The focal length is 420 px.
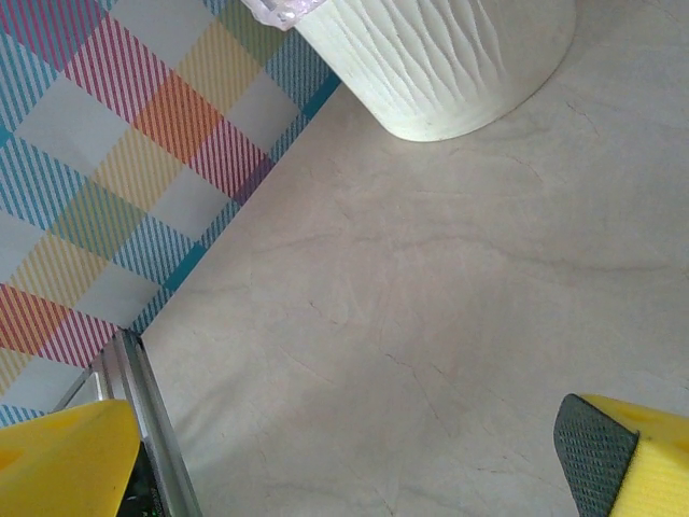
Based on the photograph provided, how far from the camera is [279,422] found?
38.6 cm

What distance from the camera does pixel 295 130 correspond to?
668 millimetres

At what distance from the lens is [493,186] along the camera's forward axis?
368 mm

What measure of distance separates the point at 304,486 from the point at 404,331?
150 mm

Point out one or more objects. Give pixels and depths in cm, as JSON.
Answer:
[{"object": "aluminium rail", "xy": [151, 419], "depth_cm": 49.9}]

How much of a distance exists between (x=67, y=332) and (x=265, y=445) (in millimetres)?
400

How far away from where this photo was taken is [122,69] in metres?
0.50

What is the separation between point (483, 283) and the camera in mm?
331

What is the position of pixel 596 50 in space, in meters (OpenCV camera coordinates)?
(0.227, -0.185, 0.370)

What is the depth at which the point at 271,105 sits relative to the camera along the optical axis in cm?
62.8

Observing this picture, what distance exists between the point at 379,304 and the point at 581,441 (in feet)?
0.98

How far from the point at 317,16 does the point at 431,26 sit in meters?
0.09

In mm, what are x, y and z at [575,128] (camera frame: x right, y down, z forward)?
(194, -108, 346)

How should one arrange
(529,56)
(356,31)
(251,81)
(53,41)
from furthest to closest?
1. (251,81)
2. (53,41)
3. (529,56)
4. (356,31)

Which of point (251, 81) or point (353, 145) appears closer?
point (353, 145)

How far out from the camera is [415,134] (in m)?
0.44

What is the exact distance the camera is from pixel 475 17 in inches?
12.38

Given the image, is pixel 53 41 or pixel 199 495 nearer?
pixel 199 495
